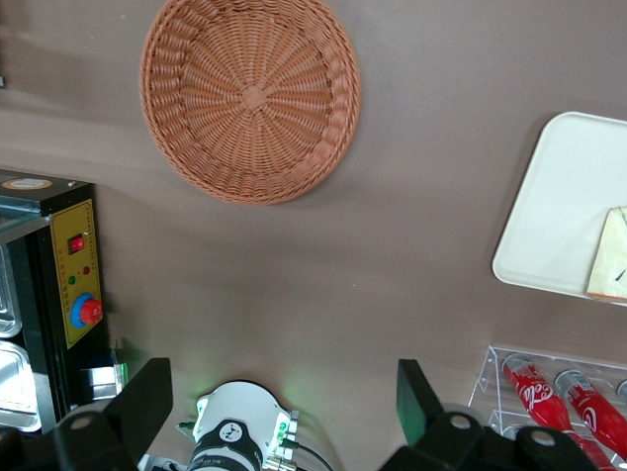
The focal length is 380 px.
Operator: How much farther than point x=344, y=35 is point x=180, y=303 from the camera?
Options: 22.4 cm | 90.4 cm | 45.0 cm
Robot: 22.4 cm
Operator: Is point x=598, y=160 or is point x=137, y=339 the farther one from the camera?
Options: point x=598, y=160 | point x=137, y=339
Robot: point x=137, y=339
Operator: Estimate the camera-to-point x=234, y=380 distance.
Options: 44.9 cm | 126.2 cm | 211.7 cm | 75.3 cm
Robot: 75.3 cm
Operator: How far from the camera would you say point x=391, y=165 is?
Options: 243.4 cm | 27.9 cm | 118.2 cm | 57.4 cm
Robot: 57.4 cm
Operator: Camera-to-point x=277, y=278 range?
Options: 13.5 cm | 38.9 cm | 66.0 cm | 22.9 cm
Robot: 66.0 cm
